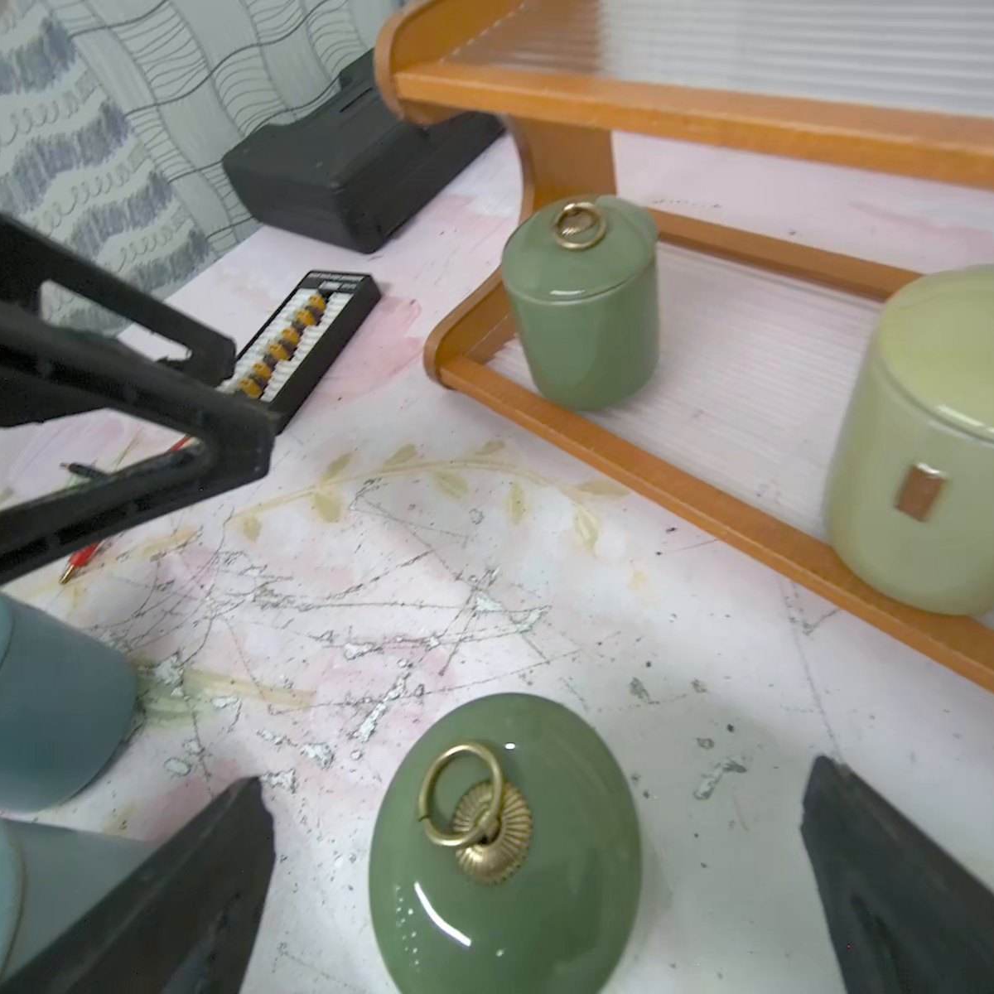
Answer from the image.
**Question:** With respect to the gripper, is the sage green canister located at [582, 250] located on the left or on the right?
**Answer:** Right

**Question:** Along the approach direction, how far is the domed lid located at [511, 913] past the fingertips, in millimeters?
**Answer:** Approximately 14mm

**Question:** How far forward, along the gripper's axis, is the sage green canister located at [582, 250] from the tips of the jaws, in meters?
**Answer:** Approximately 0.199m

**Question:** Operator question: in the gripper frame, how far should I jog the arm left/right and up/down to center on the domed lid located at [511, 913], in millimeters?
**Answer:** 6mm left; 58mm down

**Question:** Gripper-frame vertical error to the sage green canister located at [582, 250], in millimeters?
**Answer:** 65mm up

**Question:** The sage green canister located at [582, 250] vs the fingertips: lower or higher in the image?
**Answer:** Higher

